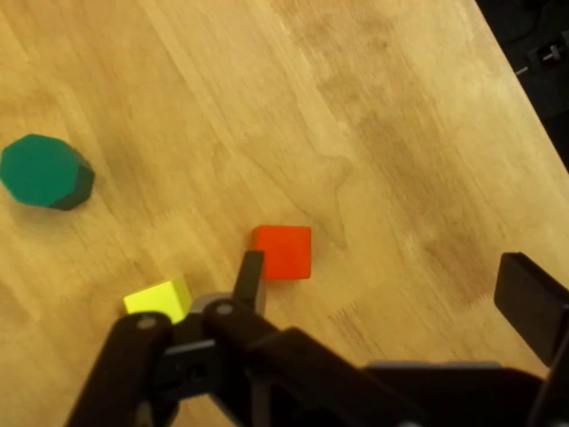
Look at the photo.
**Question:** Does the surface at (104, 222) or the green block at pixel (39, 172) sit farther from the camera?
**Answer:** The surface at (104, 222)

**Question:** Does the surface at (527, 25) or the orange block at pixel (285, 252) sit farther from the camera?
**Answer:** The surface at (527, 25)

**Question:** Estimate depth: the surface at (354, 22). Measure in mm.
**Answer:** 311 mm

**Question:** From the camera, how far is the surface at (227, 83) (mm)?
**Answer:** 292 mm

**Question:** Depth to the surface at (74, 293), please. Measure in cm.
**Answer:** 26.9 cm

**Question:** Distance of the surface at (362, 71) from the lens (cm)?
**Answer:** 30.9 cm

